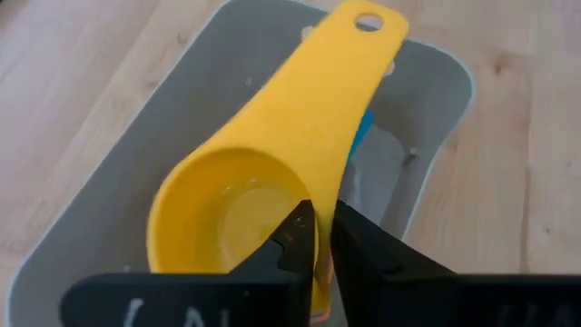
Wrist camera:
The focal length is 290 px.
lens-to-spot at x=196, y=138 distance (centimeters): 18.8
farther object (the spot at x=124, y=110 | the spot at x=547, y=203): spot at x=124, y=110
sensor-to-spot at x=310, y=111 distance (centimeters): 10.7
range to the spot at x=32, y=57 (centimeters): 26.3
